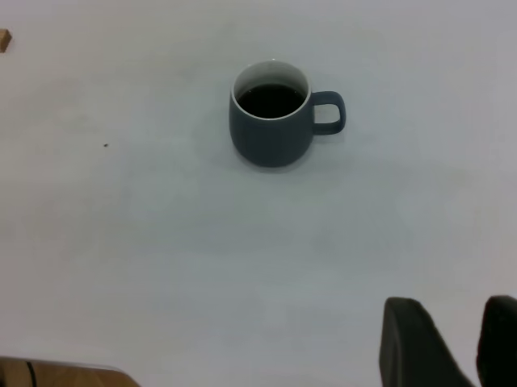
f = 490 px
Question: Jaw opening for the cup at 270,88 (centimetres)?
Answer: Something like 10.4 centimetres.

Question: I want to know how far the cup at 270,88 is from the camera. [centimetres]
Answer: Approximately 54.8 centimetres.

